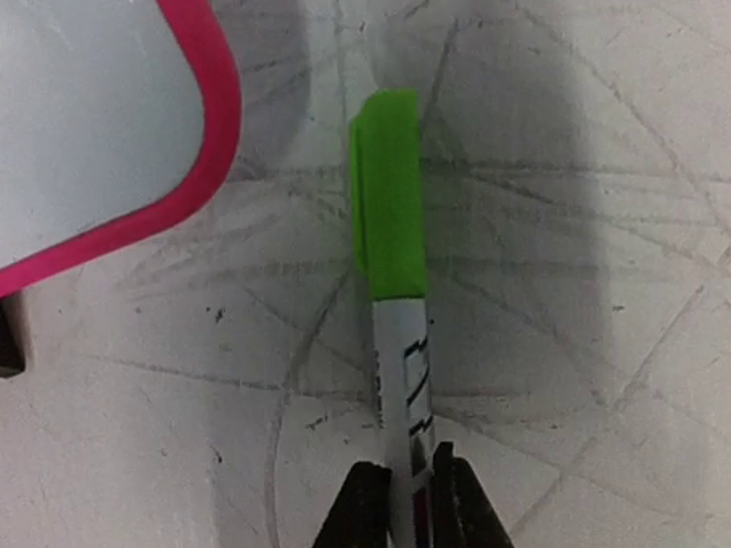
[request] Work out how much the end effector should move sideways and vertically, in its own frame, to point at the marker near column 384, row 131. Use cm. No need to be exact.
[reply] 1 left, 5 up
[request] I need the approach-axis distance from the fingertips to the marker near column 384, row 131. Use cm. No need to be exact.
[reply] 4
